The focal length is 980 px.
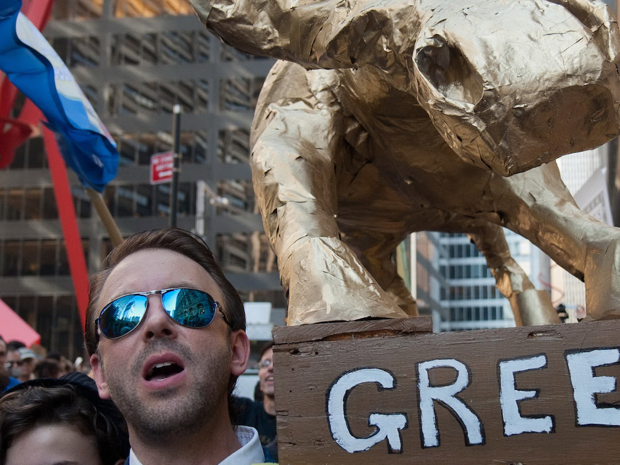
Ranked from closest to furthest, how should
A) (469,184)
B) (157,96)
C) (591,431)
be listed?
(591,431)
(469,184)
(157,96)

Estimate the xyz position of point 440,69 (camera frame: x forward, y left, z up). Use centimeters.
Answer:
(191, -26, 32)

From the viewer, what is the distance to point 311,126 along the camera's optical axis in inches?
98.4

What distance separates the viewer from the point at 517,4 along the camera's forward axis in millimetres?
1870

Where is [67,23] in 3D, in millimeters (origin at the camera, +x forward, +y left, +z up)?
(54456, 12912, 11253)

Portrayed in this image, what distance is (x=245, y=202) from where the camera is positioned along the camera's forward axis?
51005 millimetres

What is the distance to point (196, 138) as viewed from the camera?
52090mm

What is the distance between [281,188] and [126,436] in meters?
1.24

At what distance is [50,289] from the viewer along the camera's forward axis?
172 feet

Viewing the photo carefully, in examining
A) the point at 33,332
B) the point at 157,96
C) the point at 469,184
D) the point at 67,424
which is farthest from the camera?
the point at 157,96

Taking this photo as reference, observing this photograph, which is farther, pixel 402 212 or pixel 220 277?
pixel 402 212

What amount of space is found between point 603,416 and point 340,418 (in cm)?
45

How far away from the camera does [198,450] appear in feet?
6.28

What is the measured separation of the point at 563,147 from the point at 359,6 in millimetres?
569

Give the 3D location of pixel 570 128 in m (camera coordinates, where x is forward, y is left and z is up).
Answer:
(1.80, -0.49, 0.19)

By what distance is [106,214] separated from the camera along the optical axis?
4681 millimetres

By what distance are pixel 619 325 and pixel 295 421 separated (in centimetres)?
58

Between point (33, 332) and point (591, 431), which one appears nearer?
point (591, 431)

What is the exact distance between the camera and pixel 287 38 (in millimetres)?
2266

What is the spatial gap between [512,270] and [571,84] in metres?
1.35

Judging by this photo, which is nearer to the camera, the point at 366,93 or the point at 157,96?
the point at 366,93

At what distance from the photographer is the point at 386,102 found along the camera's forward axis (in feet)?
7.67

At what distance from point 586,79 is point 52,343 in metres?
51.9
